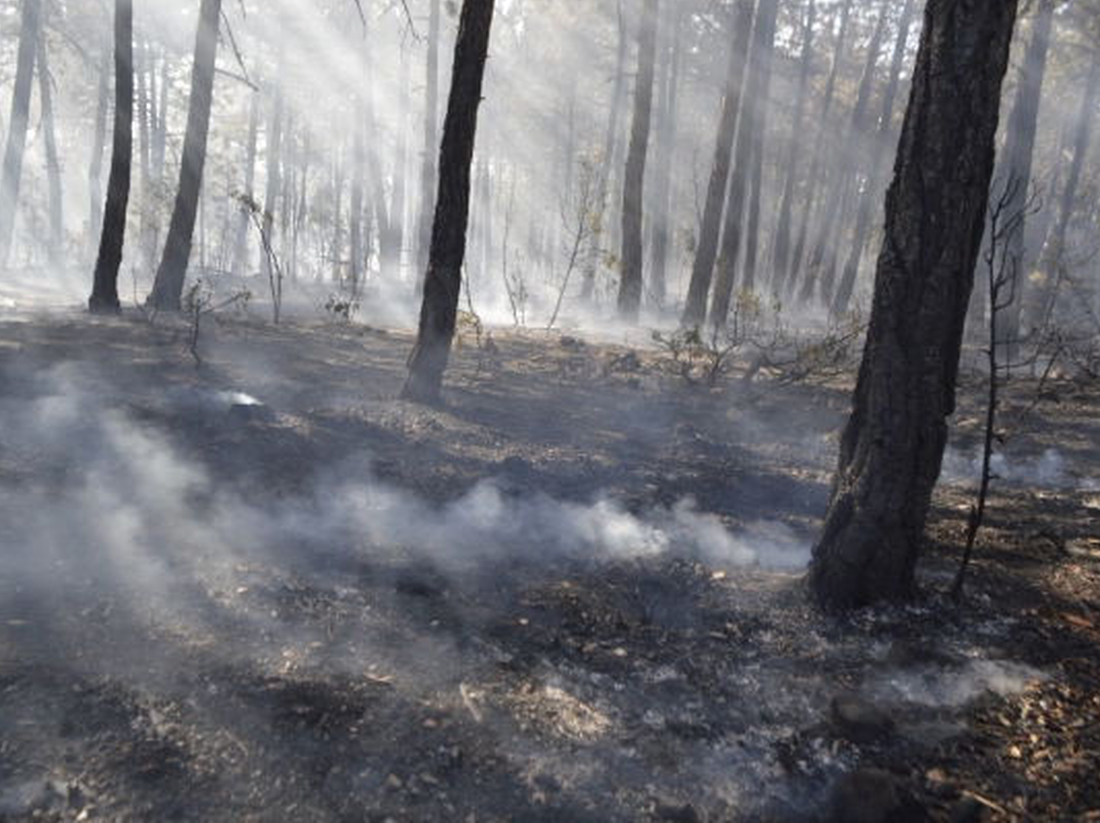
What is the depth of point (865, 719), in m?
2.52
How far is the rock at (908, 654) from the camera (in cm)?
291.2
